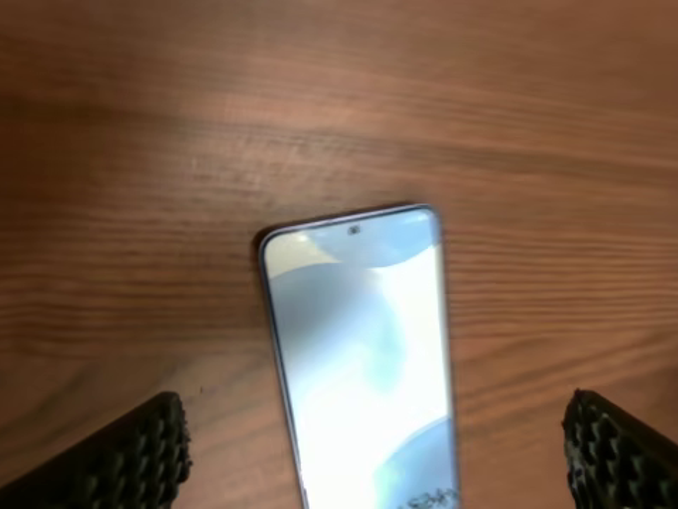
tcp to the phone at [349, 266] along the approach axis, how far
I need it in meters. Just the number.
0.089
